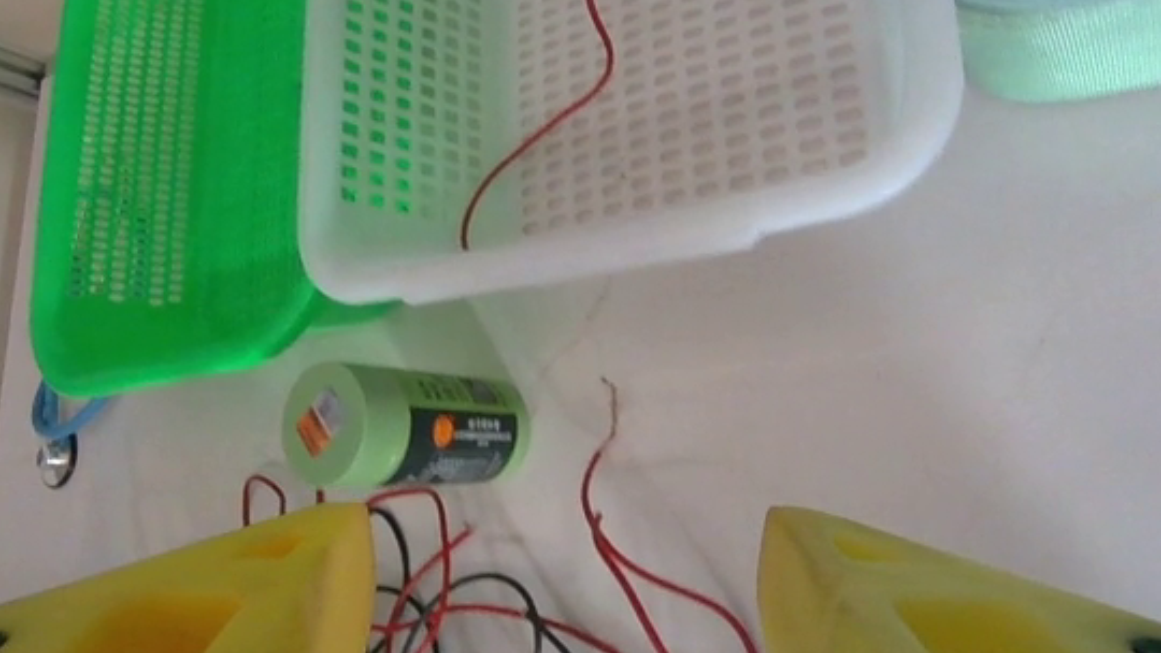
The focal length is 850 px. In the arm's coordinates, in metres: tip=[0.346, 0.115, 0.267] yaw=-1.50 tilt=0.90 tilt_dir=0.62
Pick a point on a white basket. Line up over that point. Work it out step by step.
White basket: at (781, 95)
Going straight down, the gripper lands at: (953, 501)
Gap right in the picture ≈ -0.049 m
Gap up in the picture ≈ 0.164 m
Picture right, in the arm's axes = (cos(yaw), sin(yaw)) = (cos(-1.50), sin(-1.50)) = (0.071, -0.997)
Picture up, in the arm's axes = (-sin(yaw), cos(yaw)) = (0.997, 0.071)
Move = gap right × picture right + gap up × picture up = -0.049 × (0.071, -0.997) + 0.164 × (0.997, 0.071) = (0.160, 0.060) m
Target = tip + move = (0.346, 0.115) + (0.160, 0.060) = (0.506, 0.175) m
Distance to move = √(0.160² + 0.060²) = 0.171 m
Lined up before moving (within 0.02 m)? 0.171 ≥ 0.02, so no
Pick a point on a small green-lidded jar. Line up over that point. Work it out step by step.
Small green-lidded jar: at (360, 426)
Going straight down, the gripper lands at: (953, 501)
Gap right in the picture ≈ -0.188 m
Gap up in the picture ≈ 0.025 m
Picture right, in the arm's axes = (cos(yaw), sin(yaw)) = (cos(-1.50), sin(-1.50)) = (0.071, -0.997)
Picture up, in the arm's axes = (-sin(yaw), cos(yaw)) = (0.997, 0.071)
Move = gap right × picture right + gap up × picture up = -0.188 × (0.071, -0.997) + 0.025 × (0.997, 0.071) = (0.012, 0.189) m
Target = tip + move = (0.346, 0.115) + (0.012, 0.189) = (0.358, 0.304) m
Distance to move = √(0.012² + 0.189²) = 0.189 m
Lined up before moving (within 0.02 m)? 0.189 ≥ 0.02, so no
